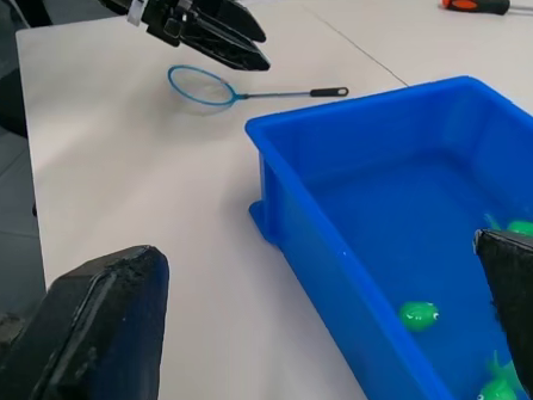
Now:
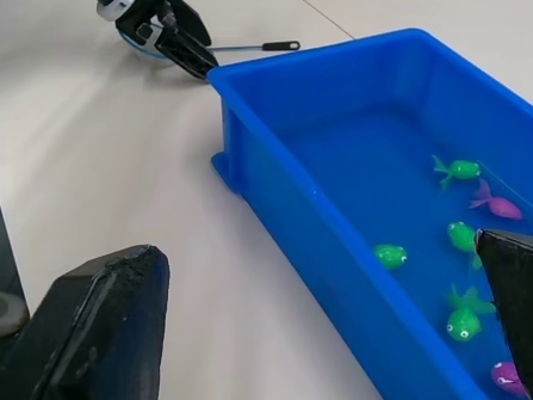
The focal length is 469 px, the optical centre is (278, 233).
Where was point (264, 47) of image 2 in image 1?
[311, 93]
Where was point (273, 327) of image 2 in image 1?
[299, 393]
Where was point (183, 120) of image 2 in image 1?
[224, 166]
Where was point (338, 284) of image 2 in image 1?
[369, 352]
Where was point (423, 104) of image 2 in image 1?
[476, 154]
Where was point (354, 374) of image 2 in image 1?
out of view
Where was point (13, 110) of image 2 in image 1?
[65, 153]
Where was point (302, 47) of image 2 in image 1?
[349, 93]
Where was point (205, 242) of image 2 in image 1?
[235, 295]
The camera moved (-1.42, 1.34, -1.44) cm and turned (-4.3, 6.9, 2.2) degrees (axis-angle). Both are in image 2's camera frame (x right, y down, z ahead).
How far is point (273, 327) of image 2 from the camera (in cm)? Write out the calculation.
In image 1: (299, 393)
Lens distortion: small
Corrected for the turn = (299, 393) rotated by (4.3, -6.9, -2.2) degrees = (248, 355)
Disparity in y = 355 - 327 = 28 px
Pixels from centre = 355 - 233 = 122 px
Depth = (focal length * move down - pixels from centre * move ahead) / disparity = (469 * 1.34 - 122 * (-1.44)) / 28 = (628.46 - (-175.68)) / 28 = 804.14 / 28 = 28.7 cm
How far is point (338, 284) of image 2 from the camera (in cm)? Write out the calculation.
In image 1: (369, 352)
Lens distortion: small
Corrected for the turn = (369, 352) rotated by (4.3, -6.9, -2.2) degrees = (314, 311)
Disparity in y = 311 - 284 = 27 px
Pixels from centre = 311 - 233 = 78 px
Depth = (focal length * move down - pixels from centre * move ahead) / disparity = (469 * 1.34 - 78 * (-1.44)) / 27 = (628.46 - (-112.32)) / 27 = 740.78 / 27 = 27.4 cm
